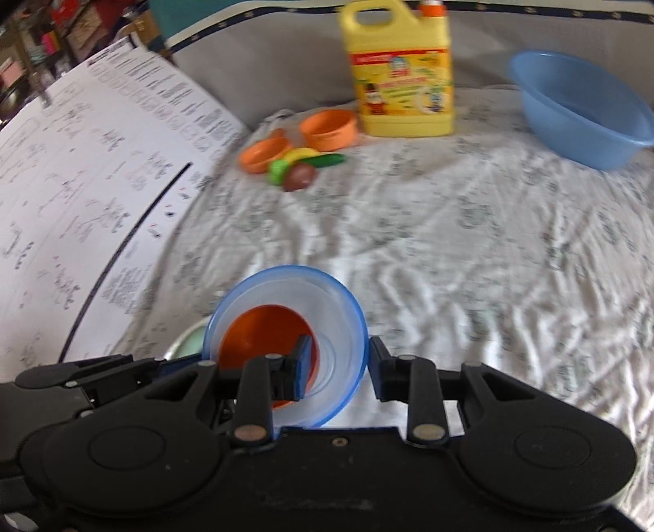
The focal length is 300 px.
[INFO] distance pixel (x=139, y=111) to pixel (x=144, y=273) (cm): 35.8
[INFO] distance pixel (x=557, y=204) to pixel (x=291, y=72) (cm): 55.4
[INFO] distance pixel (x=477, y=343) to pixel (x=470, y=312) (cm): 3.0
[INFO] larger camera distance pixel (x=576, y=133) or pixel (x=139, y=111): pixel (x=139, y=111)
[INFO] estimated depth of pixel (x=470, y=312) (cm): 25.4
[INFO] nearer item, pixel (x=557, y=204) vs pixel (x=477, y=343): pixel (x=477, y=343)
